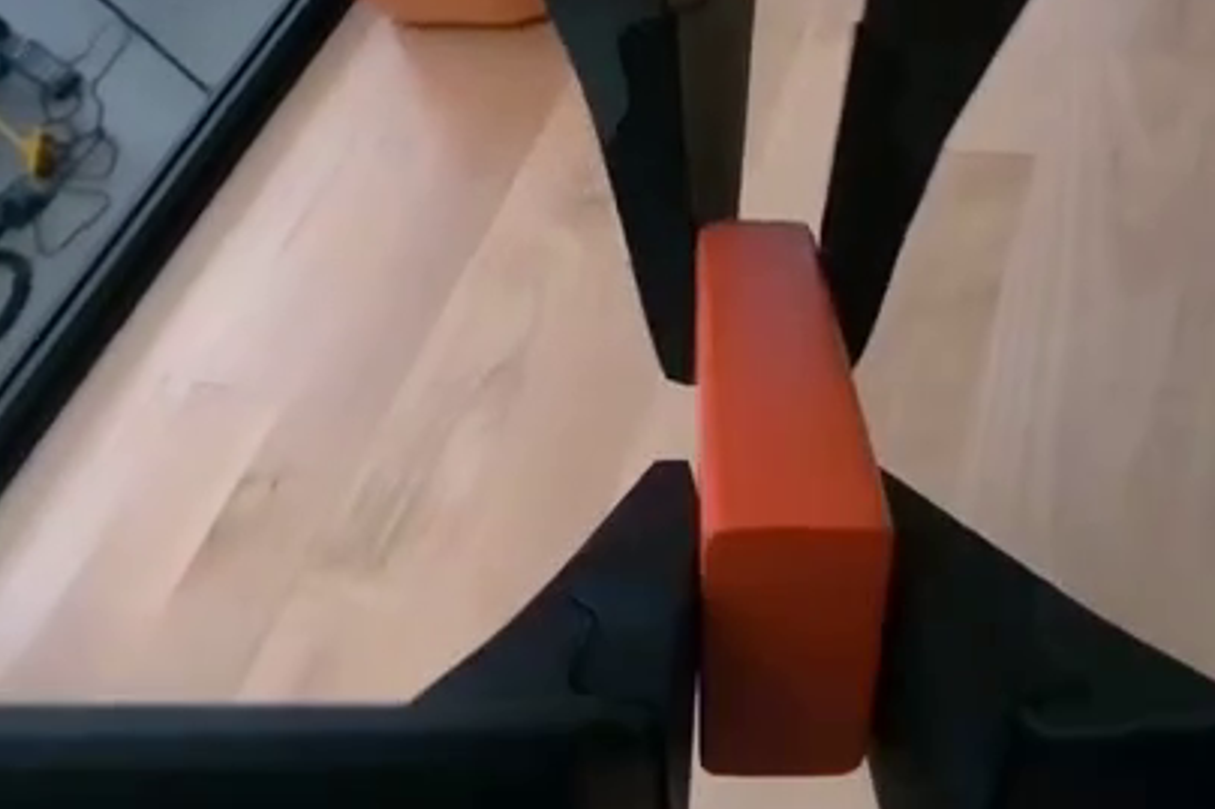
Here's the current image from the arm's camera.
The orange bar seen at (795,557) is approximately 0.015 m in width.
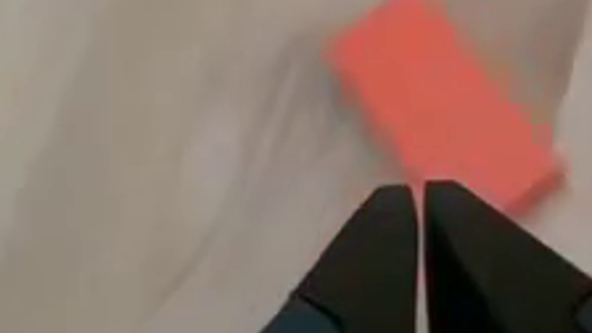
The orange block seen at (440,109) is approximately 0.027 m in width.
